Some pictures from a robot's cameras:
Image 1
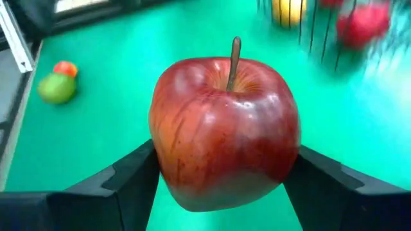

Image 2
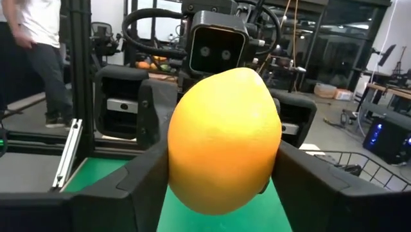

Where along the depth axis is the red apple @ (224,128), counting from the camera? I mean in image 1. 0.070 meters
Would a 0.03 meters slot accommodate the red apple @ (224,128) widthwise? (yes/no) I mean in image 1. No
